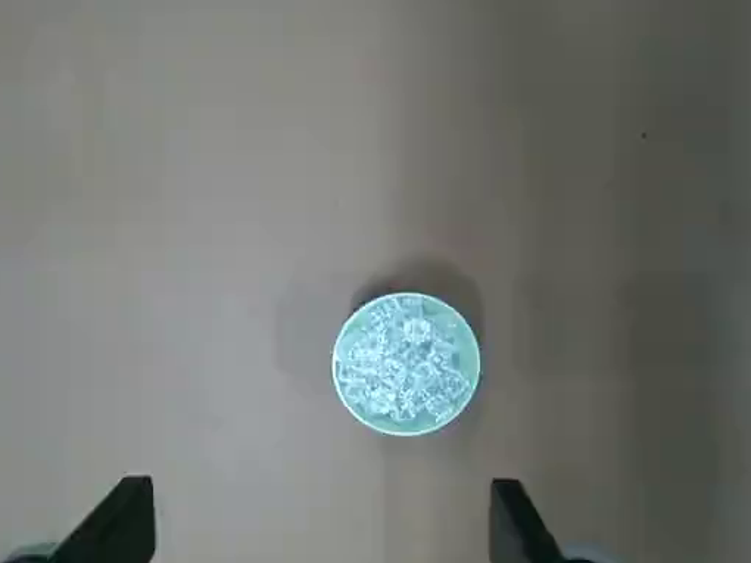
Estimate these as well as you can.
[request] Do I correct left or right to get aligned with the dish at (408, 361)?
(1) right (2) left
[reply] 1
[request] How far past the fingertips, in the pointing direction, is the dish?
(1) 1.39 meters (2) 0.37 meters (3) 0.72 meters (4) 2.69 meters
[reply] 2
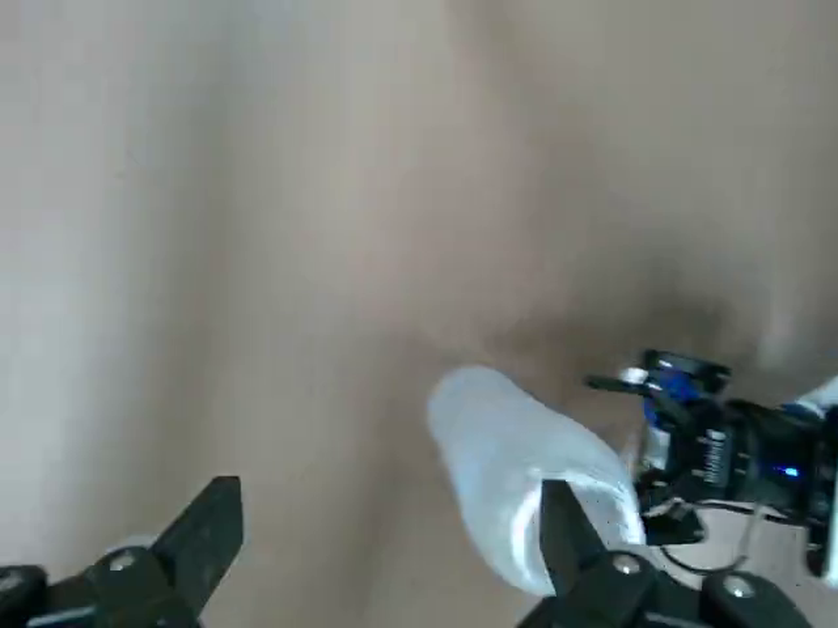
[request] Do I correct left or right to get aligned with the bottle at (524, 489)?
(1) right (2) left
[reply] 1
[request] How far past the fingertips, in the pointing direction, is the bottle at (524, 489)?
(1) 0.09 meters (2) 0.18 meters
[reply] 1
